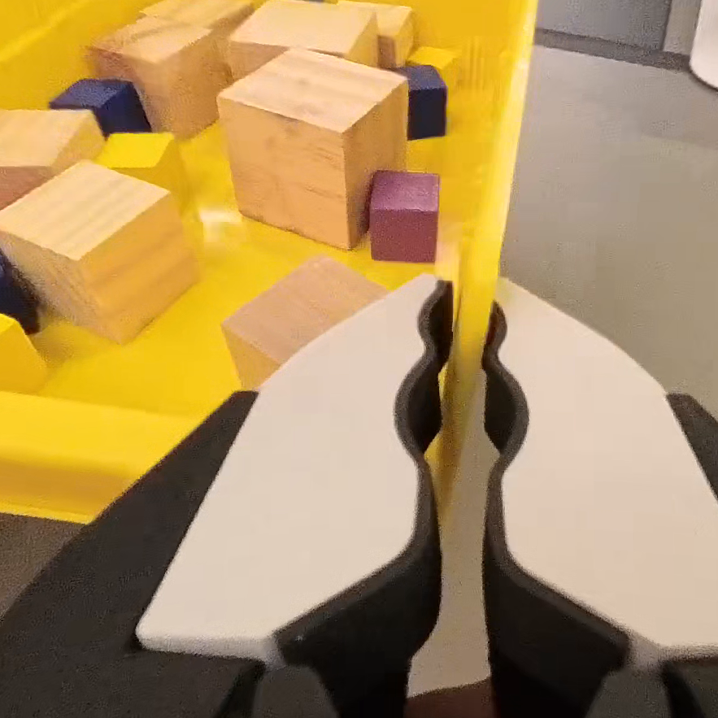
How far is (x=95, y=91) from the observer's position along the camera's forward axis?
0.295 meters

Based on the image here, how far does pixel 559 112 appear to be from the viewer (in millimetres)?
376

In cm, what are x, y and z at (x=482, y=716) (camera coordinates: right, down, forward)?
(3.9, 10.4, 19.1)

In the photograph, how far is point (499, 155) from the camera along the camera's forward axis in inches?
5.21

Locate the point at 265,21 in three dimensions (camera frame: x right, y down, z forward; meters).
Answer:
(-0.035, -0.145, 0.285)

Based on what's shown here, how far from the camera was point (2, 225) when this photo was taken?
0.719ft

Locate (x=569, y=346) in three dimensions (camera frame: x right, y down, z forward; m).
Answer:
(0.035, -0.002, 0.100)

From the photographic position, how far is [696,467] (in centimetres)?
7.7

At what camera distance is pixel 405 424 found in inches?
3.57

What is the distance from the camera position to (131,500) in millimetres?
84

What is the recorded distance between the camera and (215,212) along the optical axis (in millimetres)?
273

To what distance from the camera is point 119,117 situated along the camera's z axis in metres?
0.295
